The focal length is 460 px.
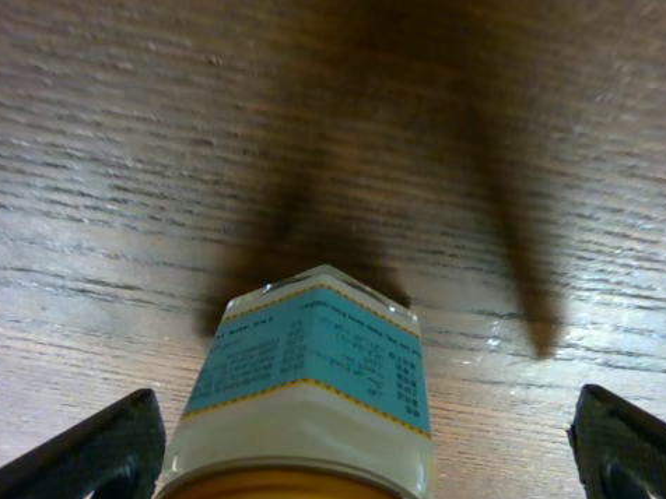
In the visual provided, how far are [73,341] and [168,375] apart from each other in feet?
0.07

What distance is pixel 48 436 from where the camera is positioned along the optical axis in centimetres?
12.7

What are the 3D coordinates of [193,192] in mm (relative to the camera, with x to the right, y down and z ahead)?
(-24, -10, 83)

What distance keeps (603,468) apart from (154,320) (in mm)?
94

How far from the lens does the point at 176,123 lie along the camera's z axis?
0.08 metres

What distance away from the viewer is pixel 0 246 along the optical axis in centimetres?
9.3

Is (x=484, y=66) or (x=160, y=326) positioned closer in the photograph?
(x=484, y=66)

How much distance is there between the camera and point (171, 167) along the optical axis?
8.1 cm

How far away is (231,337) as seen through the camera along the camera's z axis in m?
0.08

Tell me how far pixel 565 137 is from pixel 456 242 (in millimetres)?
26

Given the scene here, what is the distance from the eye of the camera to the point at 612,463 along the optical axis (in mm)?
77

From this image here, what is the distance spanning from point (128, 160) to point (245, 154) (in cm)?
2.1

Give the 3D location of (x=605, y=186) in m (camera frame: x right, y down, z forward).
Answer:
(0.047, -0.011, 0.074)

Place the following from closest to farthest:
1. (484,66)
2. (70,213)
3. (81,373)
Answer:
(484,66), (70,213), (81,373)

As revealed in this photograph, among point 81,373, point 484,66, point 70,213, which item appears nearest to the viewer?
point 484,66

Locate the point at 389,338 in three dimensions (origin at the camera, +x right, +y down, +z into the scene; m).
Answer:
(0.010, 0.016, 0.082)

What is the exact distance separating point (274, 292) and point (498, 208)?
44mm

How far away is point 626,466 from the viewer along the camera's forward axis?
2.85 inches

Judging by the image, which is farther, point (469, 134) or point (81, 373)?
point (81, 373)

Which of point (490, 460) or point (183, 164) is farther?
point (490, 460)

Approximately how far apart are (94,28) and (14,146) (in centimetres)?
2.7

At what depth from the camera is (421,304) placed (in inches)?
3.60

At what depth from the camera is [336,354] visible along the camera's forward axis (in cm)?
6.9
